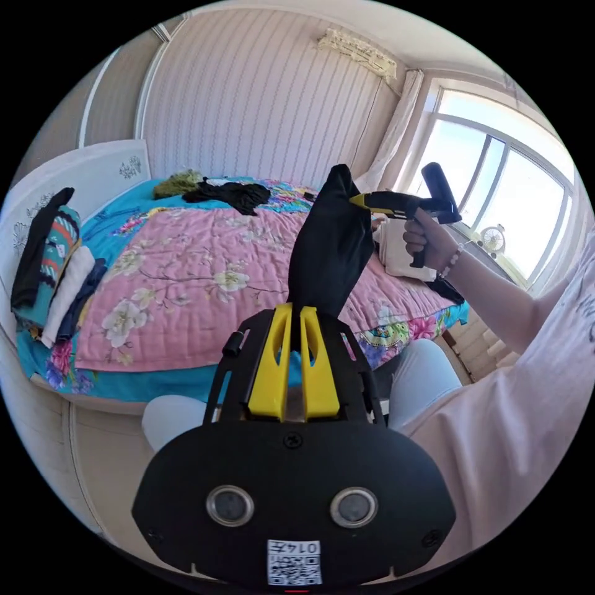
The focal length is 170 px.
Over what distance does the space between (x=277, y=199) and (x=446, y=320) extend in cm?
155.8

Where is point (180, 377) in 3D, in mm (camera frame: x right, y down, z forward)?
(-289, 178, 342)

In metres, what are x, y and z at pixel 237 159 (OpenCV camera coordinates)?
(-0.810, -1.851, 1.694)

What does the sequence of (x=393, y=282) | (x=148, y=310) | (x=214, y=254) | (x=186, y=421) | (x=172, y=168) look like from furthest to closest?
(x=172, y=168)
(x=393, y=282)
(x=214, y=254)
(x=148, y=310)
(x=186, y=421)

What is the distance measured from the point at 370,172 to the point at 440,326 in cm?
250.3

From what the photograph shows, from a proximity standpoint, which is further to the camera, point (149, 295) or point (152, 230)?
point (152, 230)

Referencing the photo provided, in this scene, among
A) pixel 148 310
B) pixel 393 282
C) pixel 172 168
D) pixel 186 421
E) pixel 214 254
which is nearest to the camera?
pixel 186 421

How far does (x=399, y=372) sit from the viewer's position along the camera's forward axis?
0.514 m

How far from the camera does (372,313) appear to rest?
606mm

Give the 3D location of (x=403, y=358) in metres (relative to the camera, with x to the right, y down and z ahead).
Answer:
(0.376, 0.198, 0.555)

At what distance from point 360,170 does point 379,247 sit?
7.328 ft

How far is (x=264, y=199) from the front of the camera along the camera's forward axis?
1247mm

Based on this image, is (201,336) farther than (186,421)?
Yes

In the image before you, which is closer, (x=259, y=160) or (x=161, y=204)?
(x=161, y=204)

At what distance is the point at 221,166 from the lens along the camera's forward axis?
169.0 cm

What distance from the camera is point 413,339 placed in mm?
644

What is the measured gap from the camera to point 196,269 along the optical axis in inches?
20.63

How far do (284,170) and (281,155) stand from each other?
0.696 ft

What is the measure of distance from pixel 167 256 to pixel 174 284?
0.188 m

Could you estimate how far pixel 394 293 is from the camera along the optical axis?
0.731 meters

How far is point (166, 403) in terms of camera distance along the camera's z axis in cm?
28.2

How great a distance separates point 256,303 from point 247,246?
336mm

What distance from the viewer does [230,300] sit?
488mm
